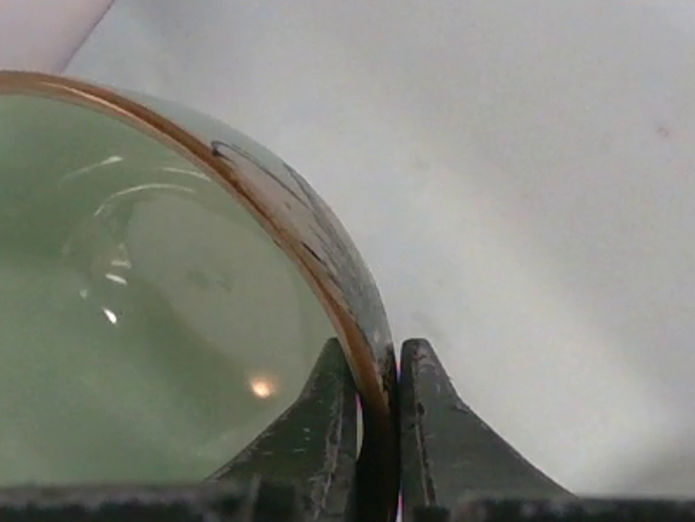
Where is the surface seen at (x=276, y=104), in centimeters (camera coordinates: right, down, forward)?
(-4.0, -8.9, 43.0)

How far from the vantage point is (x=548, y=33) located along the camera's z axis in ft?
1.176

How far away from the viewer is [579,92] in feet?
1.137

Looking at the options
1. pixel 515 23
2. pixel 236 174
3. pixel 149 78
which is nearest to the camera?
pixel 236 174

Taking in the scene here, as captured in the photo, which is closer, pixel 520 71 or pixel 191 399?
pixel 191 399

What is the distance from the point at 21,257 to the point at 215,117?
297 millimetres

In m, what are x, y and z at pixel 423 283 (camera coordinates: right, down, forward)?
(0.038, 0.011, 0.371)

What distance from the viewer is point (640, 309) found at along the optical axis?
0.320 m

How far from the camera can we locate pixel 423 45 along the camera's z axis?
390mm

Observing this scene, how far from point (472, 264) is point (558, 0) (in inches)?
5.31

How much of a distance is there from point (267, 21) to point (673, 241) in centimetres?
26.2

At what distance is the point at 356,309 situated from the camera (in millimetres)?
114

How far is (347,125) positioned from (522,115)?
0.097m

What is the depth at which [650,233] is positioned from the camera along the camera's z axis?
12.69 inches

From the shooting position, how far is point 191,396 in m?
0.175

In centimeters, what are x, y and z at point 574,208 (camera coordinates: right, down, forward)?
(10.5, -2.4, 34.0)

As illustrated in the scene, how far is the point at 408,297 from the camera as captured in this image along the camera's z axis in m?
0.374

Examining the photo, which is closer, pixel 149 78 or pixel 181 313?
pixel 181 313

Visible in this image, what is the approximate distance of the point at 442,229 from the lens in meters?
0.370

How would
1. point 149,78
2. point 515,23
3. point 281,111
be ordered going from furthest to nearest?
point 149,78
point 281,111
point 515,23

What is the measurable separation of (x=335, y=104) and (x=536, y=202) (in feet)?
0.419

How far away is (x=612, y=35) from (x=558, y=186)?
0.075 m

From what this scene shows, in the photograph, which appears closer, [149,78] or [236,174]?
[236,174]
